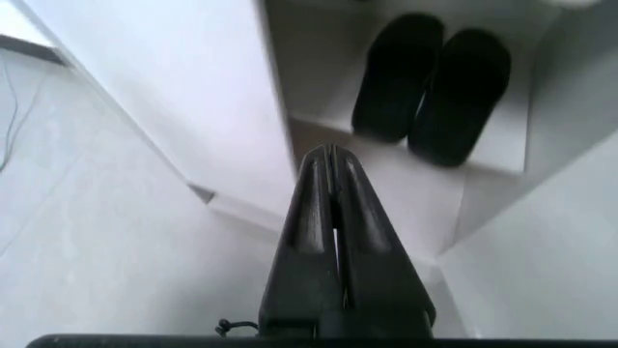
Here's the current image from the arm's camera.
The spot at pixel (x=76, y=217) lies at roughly 86.5 cm from the camera.
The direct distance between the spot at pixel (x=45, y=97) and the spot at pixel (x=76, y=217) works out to 49.1 cm.
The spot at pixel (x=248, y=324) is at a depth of 67.8 cm.
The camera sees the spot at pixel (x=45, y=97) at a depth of 106.1 cm.
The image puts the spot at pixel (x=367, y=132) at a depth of 41.9 cm.
